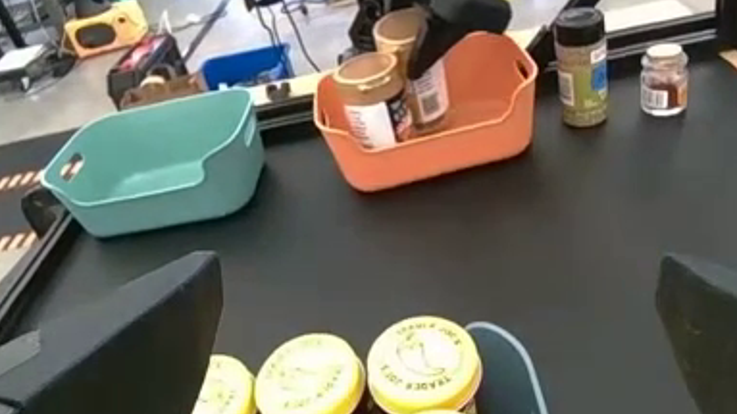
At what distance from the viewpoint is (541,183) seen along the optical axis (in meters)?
0.54

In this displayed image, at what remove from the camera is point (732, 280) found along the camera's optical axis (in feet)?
0.30

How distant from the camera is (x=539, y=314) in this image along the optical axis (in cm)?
42.7

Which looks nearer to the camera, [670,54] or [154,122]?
[670,54]

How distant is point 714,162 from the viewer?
1.671 feet

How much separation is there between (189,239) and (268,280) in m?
0.12

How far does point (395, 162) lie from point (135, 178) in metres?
0.33

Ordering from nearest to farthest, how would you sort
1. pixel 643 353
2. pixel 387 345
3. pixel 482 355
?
pixel 387 345 → pixel 482 355 → pixel 643 353

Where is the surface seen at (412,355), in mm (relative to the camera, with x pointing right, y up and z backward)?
(20, -65, -278)

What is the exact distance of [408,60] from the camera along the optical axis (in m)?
0.55

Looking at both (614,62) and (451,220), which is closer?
(451,220)

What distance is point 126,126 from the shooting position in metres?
0.70

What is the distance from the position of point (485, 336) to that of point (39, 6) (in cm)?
470.4

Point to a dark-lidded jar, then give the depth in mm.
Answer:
[582,64], 562 mm

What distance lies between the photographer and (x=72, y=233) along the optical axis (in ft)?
2.16

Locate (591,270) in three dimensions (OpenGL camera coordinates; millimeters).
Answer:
(161, -46, -446)

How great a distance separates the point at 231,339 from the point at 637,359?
0.29m

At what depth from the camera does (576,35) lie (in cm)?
54.9
